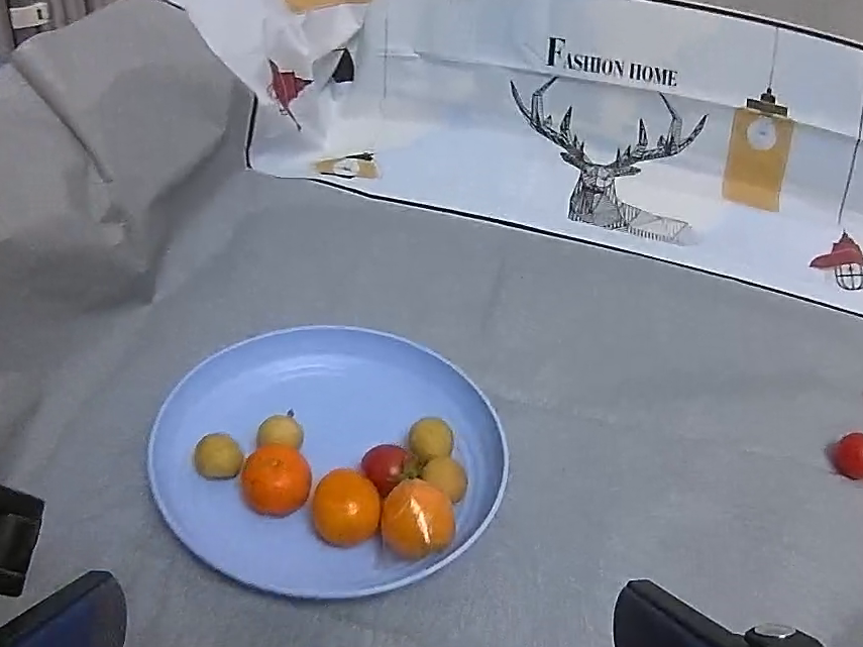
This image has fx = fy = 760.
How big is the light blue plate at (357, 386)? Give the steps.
True span ≈ 19.5 cm
Edges: (148, 463), (507, 463)
Span in pixels = 507 - 148 = 359 px
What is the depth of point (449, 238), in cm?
60.6
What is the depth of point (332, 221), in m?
0.62
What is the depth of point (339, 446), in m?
0.43
